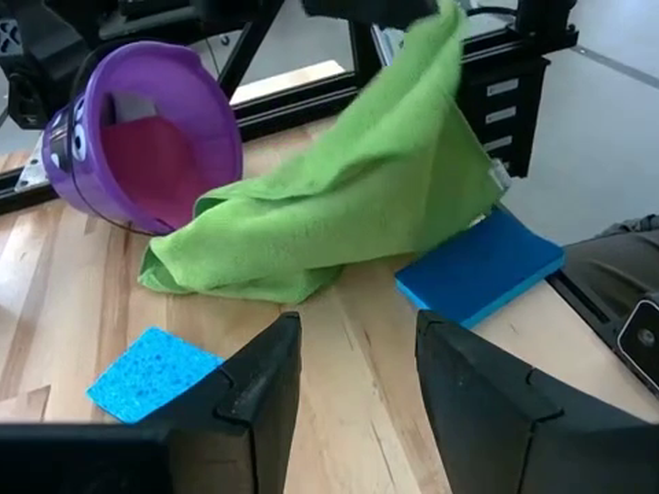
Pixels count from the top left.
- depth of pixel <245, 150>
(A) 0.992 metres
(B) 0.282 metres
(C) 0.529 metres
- (C) 0.529 metres
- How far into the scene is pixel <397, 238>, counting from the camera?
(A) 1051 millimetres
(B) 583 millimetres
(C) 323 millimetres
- (C) 323 millimetres
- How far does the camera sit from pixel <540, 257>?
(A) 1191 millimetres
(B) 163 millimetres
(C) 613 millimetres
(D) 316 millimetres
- (D) 316 millimetres
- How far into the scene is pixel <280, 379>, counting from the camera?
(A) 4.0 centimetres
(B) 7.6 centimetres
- (B) 7.6 centimetres
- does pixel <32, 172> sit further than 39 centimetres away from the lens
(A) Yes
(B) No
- (A) Yes
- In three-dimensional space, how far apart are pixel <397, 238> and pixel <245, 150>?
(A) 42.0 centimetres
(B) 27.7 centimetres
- (B) 27.7 centimetres
